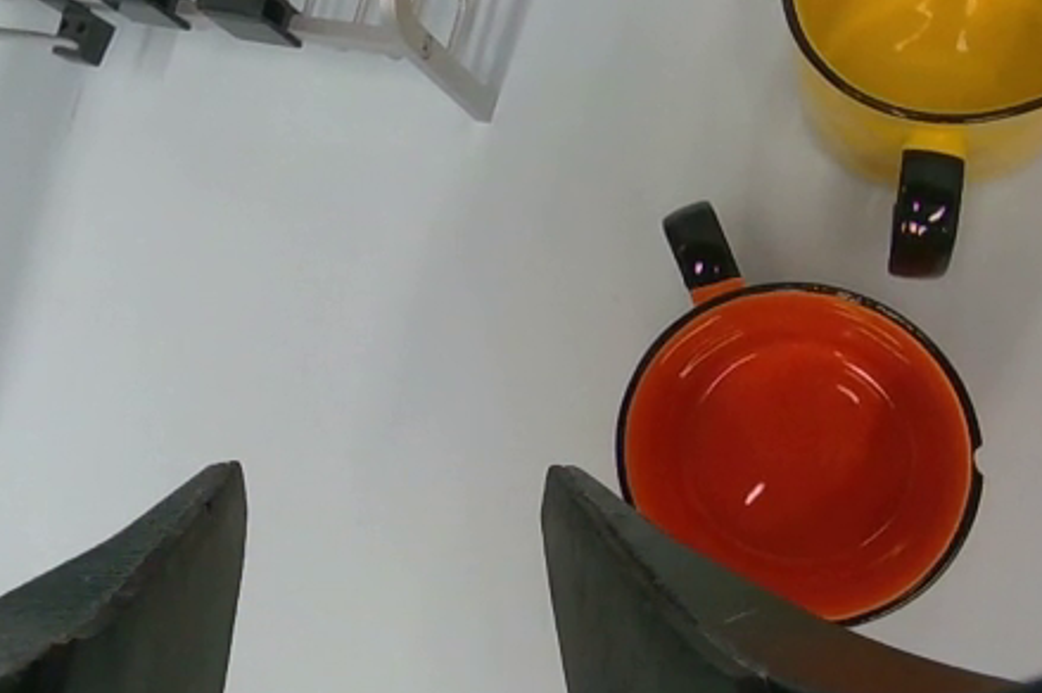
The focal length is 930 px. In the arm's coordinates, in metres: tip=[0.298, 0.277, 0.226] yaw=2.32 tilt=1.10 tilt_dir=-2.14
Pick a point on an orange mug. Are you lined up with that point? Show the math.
Orange mug: at (798, 433)
Spot straight below the gripper: (650, 500)
Gap right in the picture ≈ 0.051 m
Gap up in the picture ≈ 0.021 m
Picture right, in the arm's axes = (cos(yaw), sin(yaw)) = (cos(2.32), sin(2.32)) = (-0.681, 0.732)
Picture up, in the arm's axes = (-sin(yaw), cos(yaw)) = (-0.732, -0.681)
Move = gap right × picture right + gap up × picture up = 0.051 × (-0.681, 0.732) + 0.021 × (-0.732, -0.681) = (-0.050, 0.023) m
Goal = tip + move = (0.298, 0.277) + (-0.050, 0.023) = (0.248, 0.300) m
Distance to move = √((-0.050)² + 0.023²) = 0.055 m
Lined up (within 0.02 m)? 0.055 ≥ 0.02, so no
